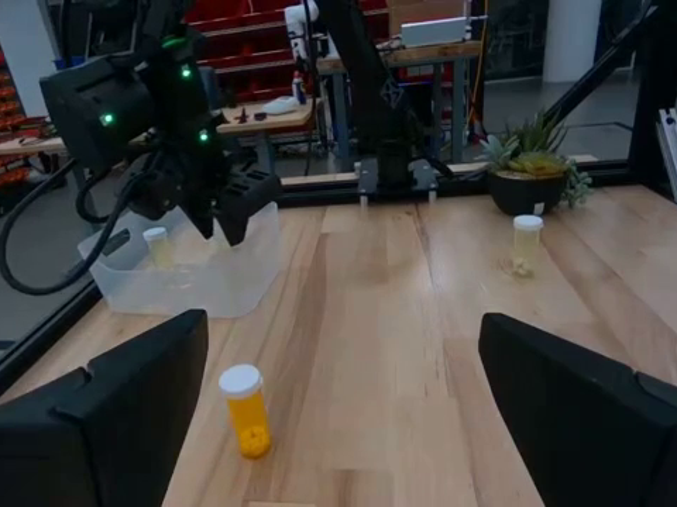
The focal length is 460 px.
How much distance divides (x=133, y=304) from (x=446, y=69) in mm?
2328

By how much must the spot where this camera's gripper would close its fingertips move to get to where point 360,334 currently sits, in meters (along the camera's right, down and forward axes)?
(0.016, 0.054, 0.311)

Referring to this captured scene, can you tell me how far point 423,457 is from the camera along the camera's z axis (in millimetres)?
294

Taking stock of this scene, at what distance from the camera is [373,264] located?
54.9cm

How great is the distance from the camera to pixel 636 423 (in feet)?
0.216

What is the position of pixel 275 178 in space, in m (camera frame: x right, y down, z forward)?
(-0.058, -0.069, 0.417)

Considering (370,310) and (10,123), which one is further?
(10,123)

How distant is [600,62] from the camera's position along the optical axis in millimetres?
660

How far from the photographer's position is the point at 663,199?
0.646 m

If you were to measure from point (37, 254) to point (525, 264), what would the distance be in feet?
11.174

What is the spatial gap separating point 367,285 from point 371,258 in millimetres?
65

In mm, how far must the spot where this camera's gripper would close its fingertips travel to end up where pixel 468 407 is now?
254

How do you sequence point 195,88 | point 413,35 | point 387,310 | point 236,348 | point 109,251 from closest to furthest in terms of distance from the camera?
1. point 195,88
2. point 236,348
3. point 387,310
4. point 109,251
5. point 413,35

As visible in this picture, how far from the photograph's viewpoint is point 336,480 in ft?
0.927

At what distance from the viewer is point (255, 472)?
0.957 feet

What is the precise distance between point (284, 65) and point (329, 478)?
385.2 cm

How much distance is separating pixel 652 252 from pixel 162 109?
1.712 feet

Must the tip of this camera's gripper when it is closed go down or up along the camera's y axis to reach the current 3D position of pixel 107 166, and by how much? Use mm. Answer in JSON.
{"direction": "up", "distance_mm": 85}

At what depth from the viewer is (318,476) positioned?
28.5 cm

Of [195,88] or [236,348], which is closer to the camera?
[195,88]

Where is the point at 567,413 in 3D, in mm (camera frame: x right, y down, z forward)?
(39, 28, 80)

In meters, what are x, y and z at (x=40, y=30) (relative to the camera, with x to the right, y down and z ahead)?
(-2.772, -2.077, 4.066)

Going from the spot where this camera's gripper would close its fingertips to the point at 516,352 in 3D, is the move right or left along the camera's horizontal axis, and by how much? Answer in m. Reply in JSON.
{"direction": "right", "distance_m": 0.032}

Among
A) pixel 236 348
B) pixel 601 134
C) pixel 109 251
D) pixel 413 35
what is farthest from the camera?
pixel 601 134

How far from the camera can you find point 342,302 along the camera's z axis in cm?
47.7

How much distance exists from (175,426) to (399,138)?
0.660m

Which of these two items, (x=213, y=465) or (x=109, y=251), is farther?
(x=109, y=251)
